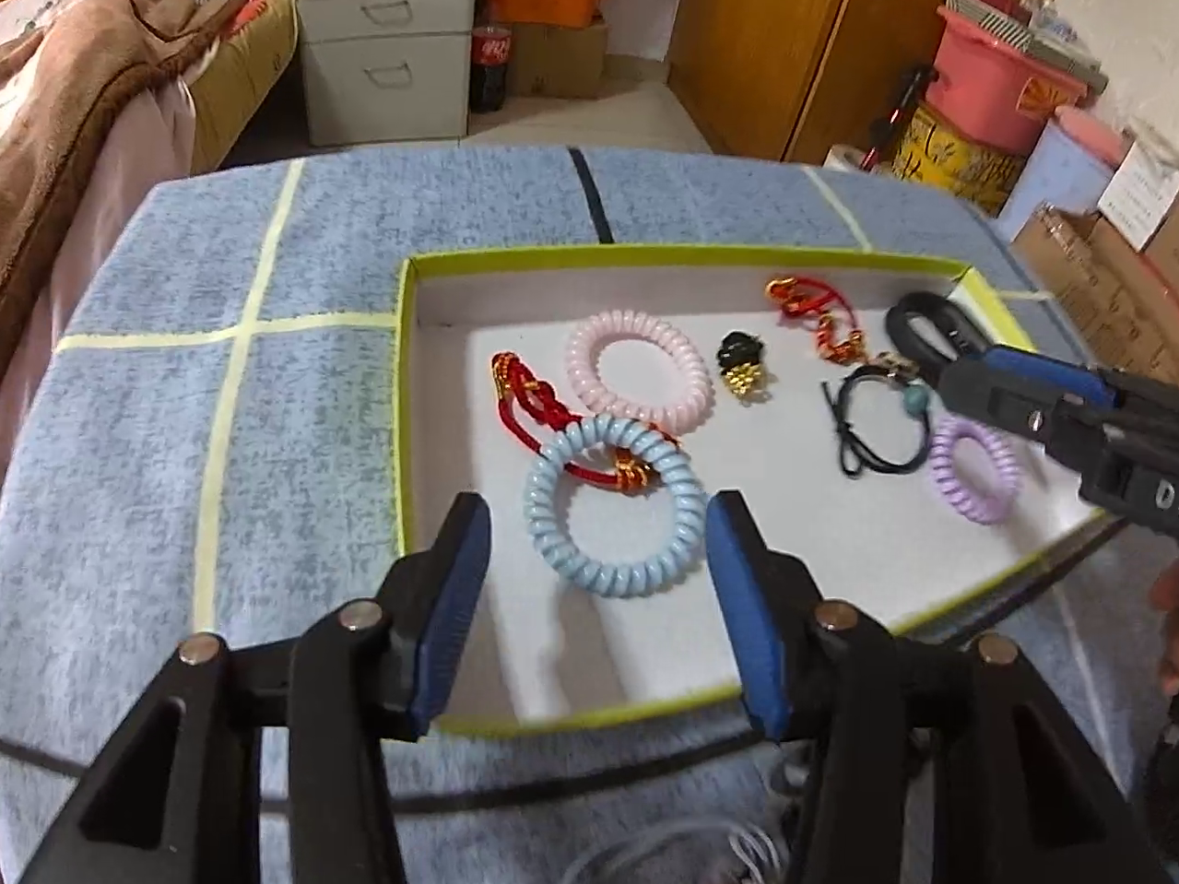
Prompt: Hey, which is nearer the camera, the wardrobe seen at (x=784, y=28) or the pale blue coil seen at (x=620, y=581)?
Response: The pale blue coil, by the look of it.

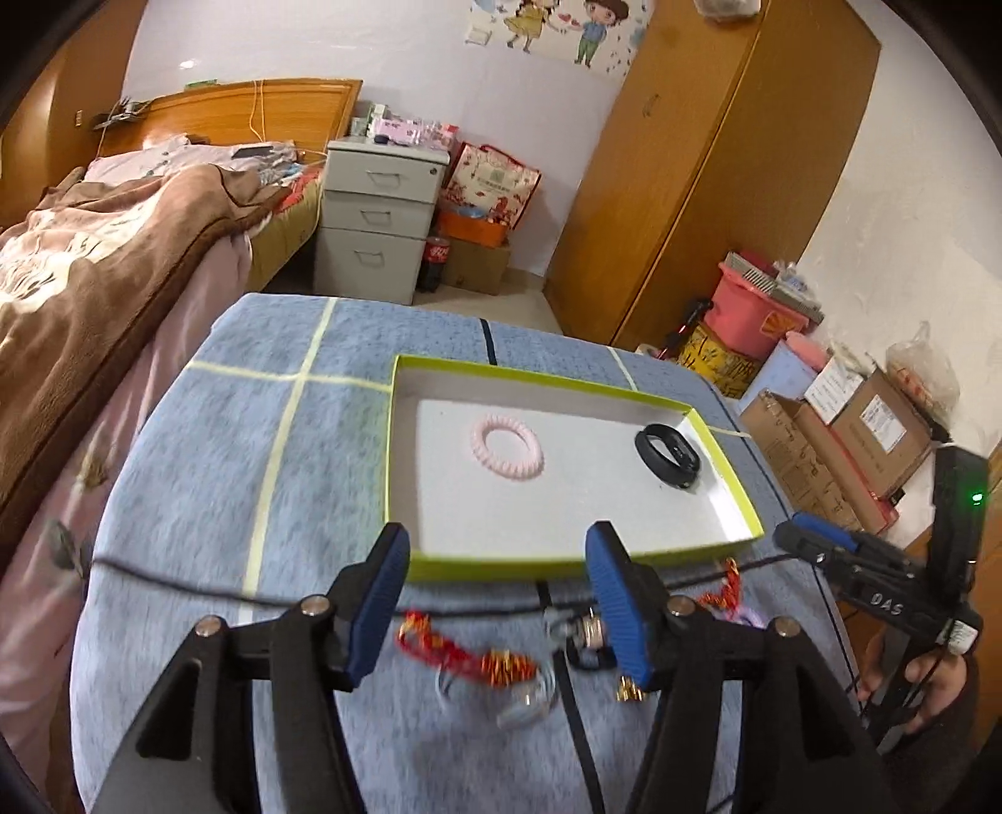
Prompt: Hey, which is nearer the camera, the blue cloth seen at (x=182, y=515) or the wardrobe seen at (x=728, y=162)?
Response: The blue cloth, by the look of it.

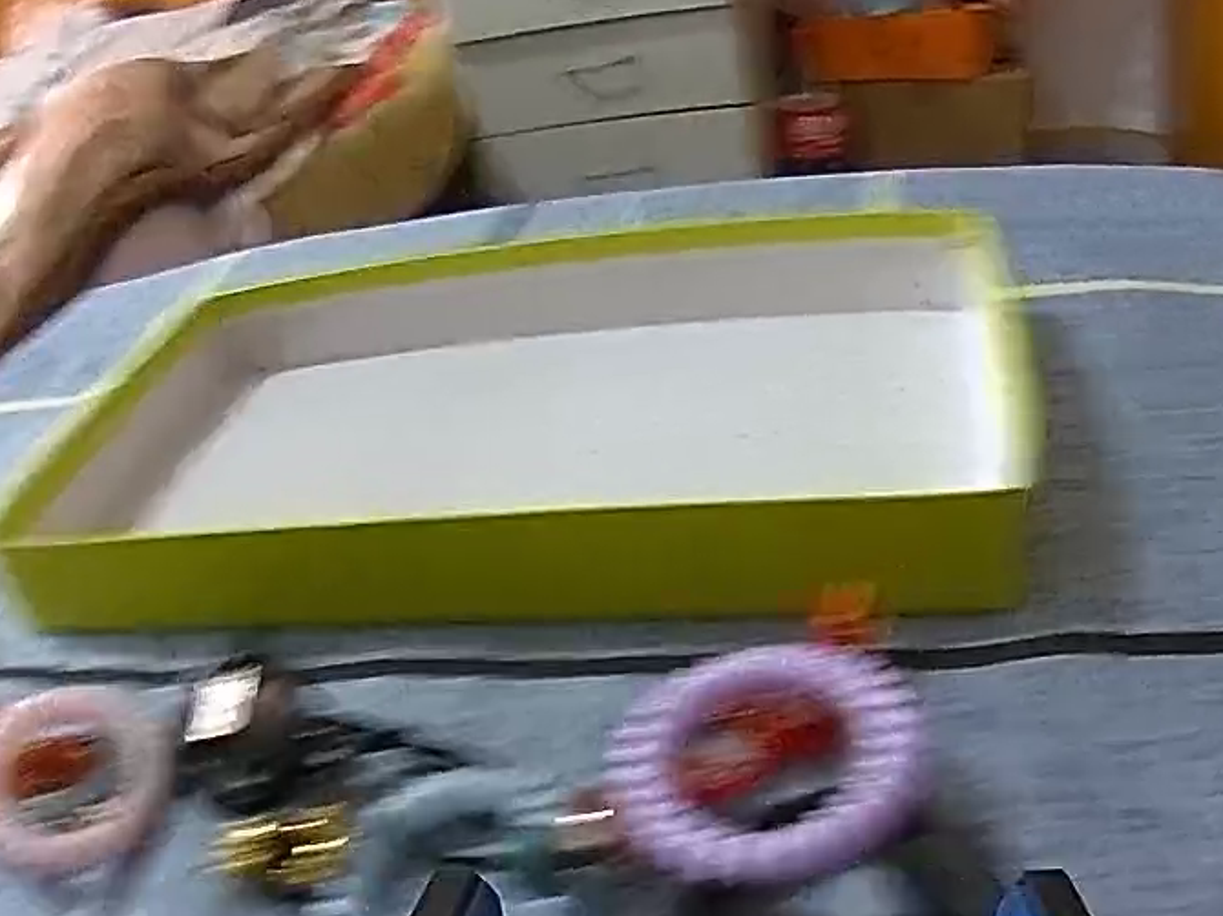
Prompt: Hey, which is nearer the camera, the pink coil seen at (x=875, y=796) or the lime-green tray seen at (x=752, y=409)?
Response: The pink coil, by the look of it.

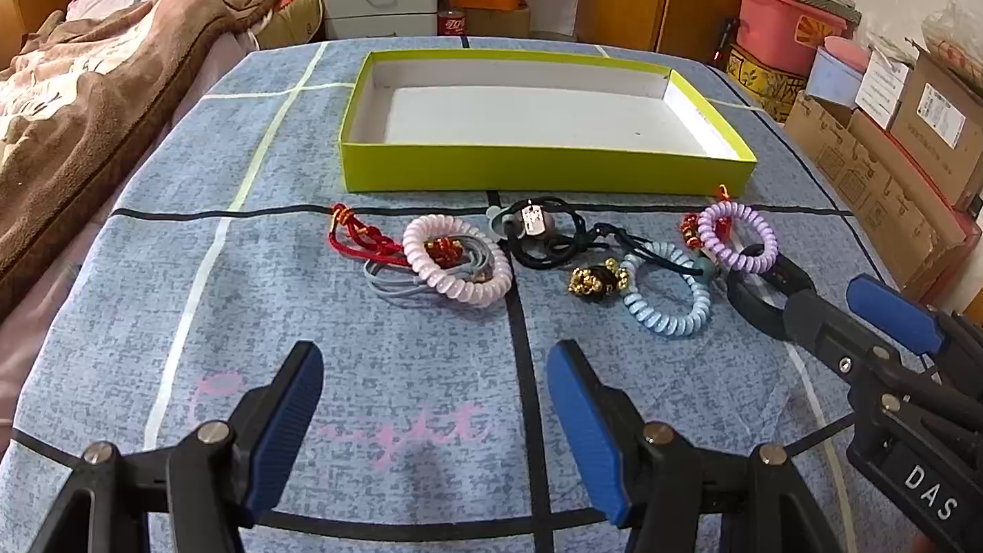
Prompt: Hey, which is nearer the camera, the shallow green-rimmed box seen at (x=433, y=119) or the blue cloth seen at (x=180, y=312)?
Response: The blue cloth, by the look of it.

